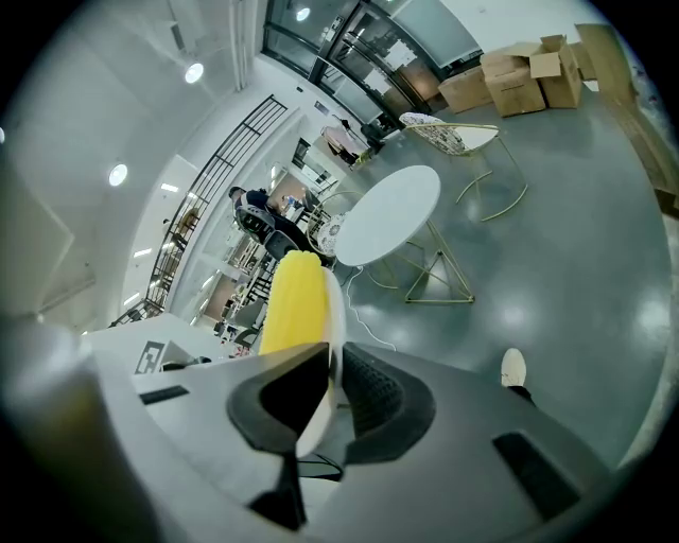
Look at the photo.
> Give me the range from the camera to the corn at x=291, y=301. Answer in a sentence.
The corn at x=291, y=301 sits about 12.3 cm away.
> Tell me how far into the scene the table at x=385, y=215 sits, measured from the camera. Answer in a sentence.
I'd estimate 55.1 cm.
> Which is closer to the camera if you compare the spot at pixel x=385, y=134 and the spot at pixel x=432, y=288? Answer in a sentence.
That's the spot at pixel x=432, y=288.
